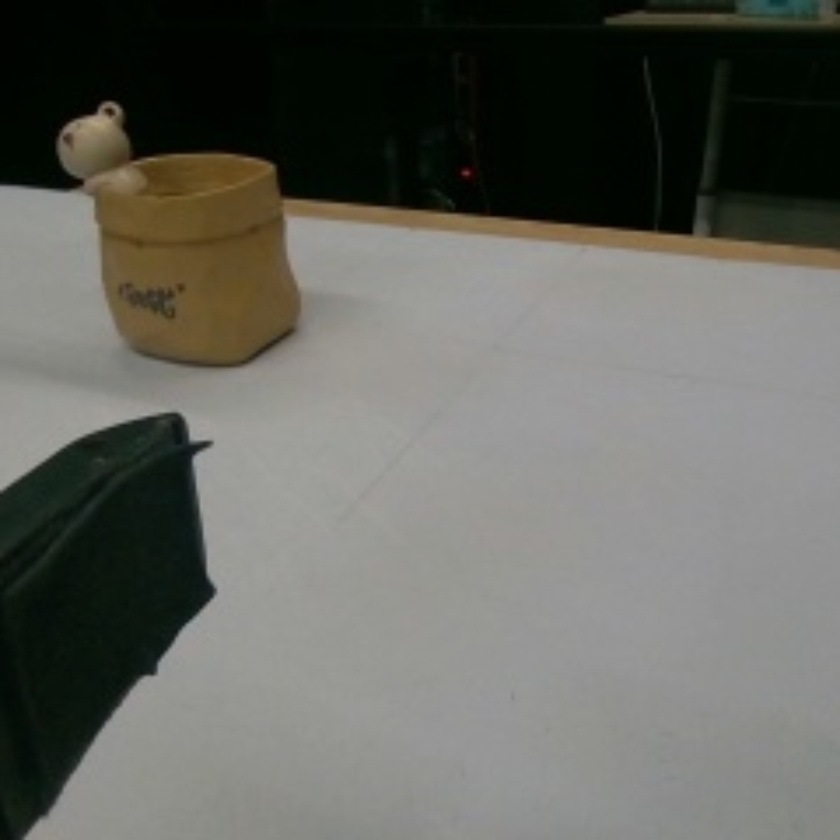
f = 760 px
Side to side, the width of the tan pot at pixel (194, 267) is about 78 millimeters.
The tan pot at pixel (194, 267) is at a depth of 311 millimeters.
